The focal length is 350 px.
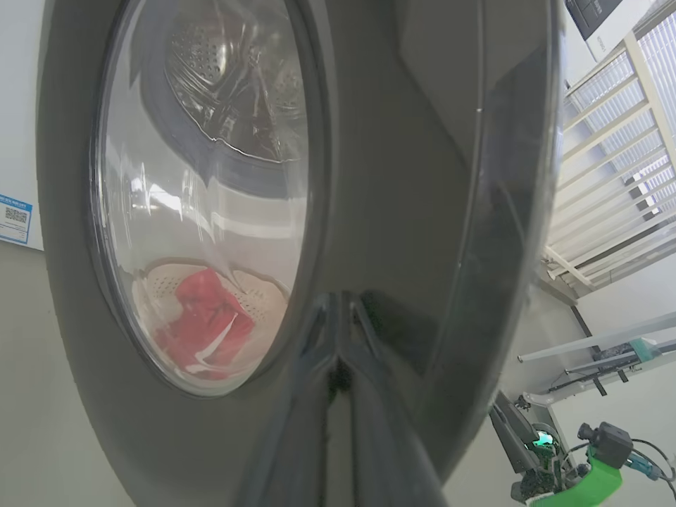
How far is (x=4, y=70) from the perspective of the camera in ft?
1.055

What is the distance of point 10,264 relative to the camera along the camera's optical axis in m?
0.547

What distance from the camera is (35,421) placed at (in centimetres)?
47.5

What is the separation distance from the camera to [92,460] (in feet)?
1.619

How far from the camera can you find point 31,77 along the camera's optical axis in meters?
0.329

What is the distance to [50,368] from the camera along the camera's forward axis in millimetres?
522

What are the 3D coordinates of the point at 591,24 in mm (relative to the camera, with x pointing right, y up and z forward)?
(439, 396, 558)

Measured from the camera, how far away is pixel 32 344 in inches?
20.58

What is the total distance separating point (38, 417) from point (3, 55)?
47.4 cm

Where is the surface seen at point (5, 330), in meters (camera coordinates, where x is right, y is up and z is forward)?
(-0.511, -0.119, 0.509)

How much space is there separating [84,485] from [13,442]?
0.366 feet

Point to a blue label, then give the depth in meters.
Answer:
(3, 215), 0.444 meters

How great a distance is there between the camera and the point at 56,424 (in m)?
0.490
